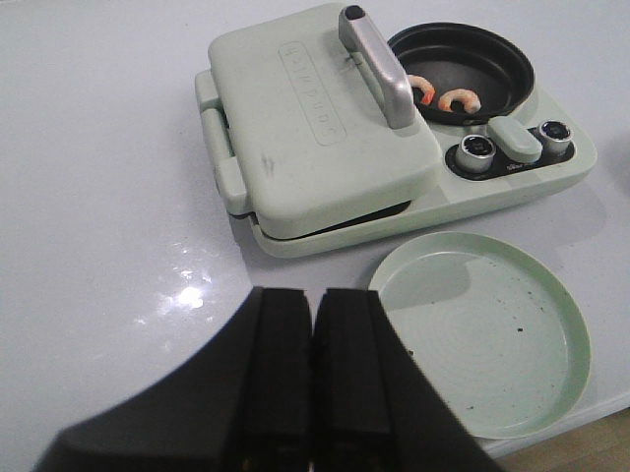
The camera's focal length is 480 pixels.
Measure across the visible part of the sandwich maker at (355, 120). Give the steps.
Actual size ≈ 35.4 cm
Edge pixels: (210, 156), (532, 77)
Size in pixels = sqrt((532 - 210)^2 + (156 - 77)^2) = 332 px
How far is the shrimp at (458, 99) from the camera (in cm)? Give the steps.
Actual size ≈ 4.2 cm
Edge pixels: (439, 98), (479, 102)
Size in pixels = sqrt((479 - 439)^2 + (102 - 98)^2) = 40 px
Distance from the camera = focal length * actual size / size in pixels = 480 * 4.2 / 40 = 50.4 cm
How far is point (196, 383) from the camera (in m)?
0.076
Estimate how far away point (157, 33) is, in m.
0.695
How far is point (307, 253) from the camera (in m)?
0.432
